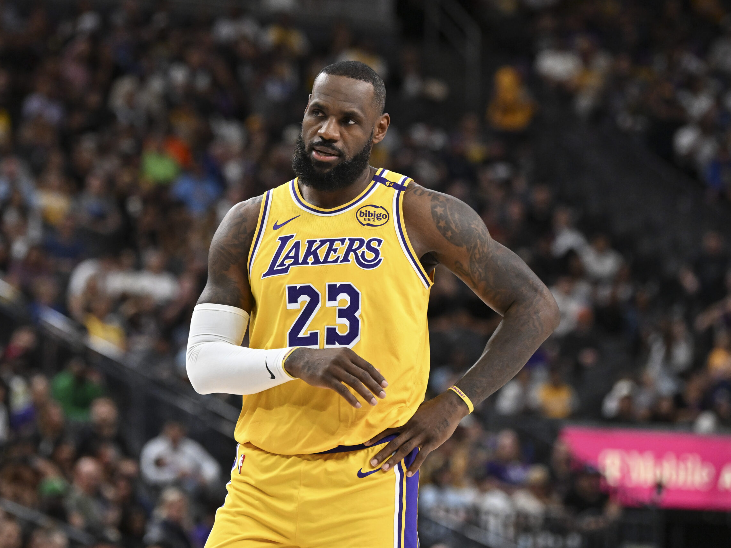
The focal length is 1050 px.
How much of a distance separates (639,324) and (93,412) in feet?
29.2

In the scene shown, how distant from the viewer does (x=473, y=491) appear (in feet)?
39.0

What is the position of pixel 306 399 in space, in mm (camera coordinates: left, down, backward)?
(210, 450, -3768)

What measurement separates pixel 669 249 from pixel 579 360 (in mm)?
3814

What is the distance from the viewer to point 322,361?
3.46m

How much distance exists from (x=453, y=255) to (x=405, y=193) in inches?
12.3

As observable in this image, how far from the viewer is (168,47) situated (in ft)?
56.6

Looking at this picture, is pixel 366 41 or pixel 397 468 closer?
pixel 397 468

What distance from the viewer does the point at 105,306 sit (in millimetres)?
12558

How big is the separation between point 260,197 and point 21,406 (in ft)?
23.8

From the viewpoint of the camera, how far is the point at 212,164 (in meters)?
15.9

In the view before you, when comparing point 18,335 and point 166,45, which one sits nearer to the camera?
point 18,335

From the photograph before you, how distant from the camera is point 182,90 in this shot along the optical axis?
16629 millimetres

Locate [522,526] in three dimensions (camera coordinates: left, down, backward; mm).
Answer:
(-1743, 2795, -11631)

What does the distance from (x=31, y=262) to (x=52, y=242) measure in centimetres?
110

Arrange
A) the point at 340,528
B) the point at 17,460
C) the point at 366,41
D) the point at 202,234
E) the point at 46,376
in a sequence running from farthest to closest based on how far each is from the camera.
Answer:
the point at 366,41
the point at 202,234
the point at 46,376
the point at 17,460
the point at 340,528

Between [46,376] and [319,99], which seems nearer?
[319,99]

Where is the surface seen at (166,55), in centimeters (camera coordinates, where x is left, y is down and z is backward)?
(324, -357, -1710)

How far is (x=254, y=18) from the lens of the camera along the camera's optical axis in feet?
64.0

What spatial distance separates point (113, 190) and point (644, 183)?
980cm

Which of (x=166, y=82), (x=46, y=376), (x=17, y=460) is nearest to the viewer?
(x=17, y=460)

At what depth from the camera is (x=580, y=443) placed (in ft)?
44.6

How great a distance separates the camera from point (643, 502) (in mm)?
12769
